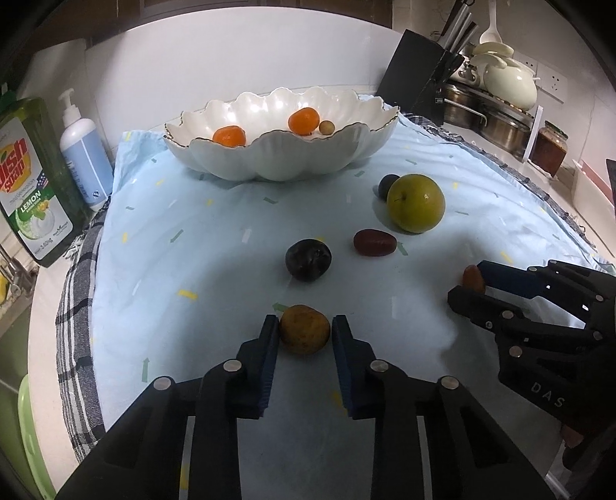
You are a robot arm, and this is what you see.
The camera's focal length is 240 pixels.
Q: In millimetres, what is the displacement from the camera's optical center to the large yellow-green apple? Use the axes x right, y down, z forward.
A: [80, -42, 155]
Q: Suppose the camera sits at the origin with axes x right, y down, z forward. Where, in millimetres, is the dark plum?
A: [2, -1, 140]
